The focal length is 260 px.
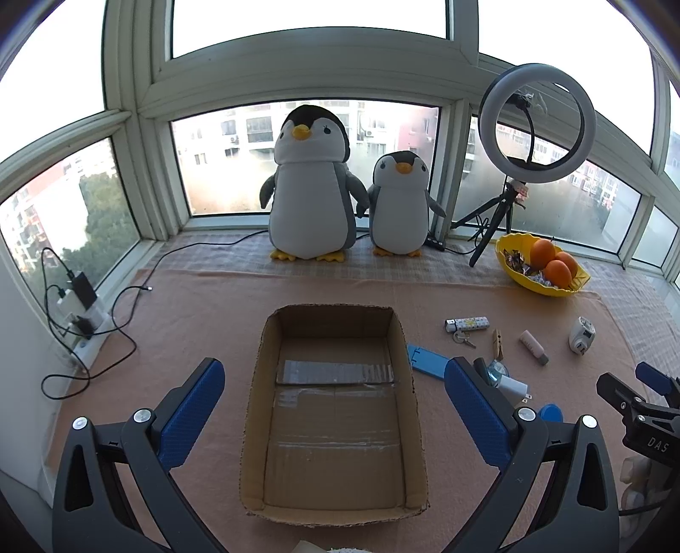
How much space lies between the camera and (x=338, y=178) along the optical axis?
1.479 feet

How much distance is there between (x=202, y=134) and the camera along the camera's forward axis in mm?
496

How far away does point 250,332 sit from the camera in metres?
0.390

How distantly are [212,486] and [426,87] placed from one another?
68.8cm

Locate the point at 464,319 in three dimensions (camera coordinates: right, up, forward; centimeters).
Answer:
(21.6, -6.0, 39.1)

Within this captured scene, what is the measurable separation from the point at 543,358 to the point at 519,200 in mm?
342

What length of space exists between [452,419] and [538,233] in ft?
2.089

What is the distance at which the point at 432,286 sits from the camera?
46.7 cm

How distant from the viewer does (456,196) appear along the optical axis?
0.522m

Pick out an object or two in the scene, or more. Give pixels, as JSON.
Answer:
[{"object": "empty cardboard box", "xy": [334, 515]}]

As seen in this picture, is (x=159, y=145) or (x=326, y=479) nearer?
(x=326, y=479)

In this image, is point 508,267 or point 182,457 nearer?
point 182,457

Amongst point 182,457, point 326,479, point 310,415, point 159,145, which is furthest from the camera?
point 159,145

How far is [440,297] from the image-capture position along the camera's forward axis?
0.444 m

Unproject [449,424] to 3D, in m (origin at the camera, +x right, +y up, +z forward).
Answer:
(0.147, -0.179, 0.272)

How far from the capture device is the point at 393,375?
1.067 ft

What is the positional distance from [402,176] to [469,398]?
1.418ft

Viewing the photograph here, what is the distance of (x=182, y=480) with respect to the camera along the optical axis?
0.682ft
